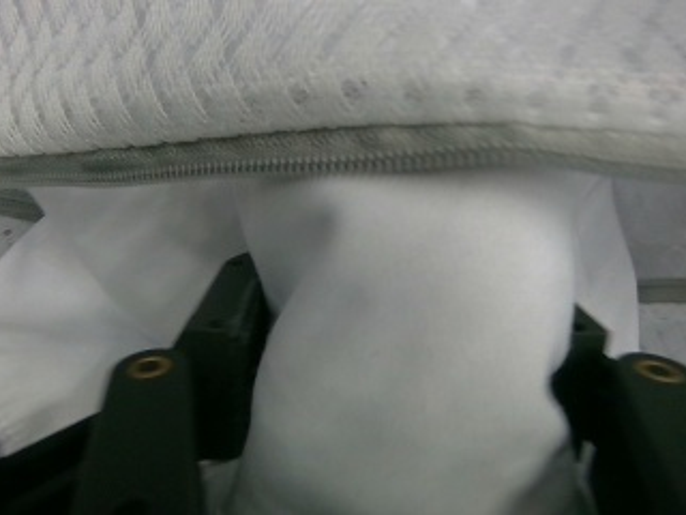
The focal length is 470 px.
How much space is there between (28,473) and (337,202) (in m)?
0.055

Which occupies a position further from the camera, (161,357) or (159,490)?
(161,357)

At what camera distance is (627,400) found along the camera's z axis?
2.49 inches

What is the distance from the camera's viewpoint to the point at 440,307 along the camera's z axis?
2.44 inches

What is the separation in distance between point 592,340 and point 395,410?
0.117ft

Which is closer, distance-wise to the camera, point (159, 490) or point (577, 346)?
point (159, 490)

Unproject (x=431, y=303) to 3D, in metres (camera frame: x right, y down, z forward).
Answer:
(0.012, 0.006, 0.062)

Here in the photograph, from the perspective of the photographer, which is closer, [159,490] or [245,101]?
[159,490]

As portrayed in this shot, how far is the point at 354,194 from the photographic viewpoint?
67 millimetres

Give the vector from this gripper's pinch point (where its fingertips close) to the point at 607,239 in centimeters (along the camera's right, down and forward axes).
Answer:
(7.4, -1.3, 3.0)

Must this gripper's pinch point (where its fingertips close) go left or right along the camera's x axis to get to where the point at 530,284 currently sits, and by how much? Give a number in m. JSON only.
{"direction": "right", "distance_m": 0.018}

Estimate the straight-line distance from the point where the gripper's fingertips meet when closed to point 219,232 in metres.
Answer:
0.047

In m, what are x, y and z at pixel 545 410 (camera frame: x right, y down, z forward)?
(0.028, 0.021, 0.065)

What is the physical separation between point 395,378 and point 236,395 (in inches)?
1.06

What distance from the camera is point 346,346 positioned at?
0.213ft

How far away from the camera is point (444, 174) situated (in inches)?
2.54

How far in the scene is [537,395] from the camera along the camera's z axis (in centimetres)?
6.4

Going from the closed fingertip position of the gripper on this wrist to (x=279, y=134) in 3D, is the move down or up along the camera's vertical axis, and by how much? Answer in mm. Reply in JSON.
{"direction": "up", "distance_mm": 26}

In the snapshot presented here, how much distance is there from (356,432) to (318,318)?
1.7 cm

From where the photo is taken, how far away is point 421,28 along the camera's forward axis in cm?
6.2

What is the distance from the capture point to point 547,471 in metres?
0.065

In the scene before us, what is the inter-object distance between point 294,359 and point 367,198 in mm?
26

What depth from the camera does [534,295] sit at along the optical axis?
0.210ft

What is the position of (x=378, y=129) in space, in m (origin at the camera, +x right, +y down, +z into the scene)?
(0.005, -0.017, 0.064)
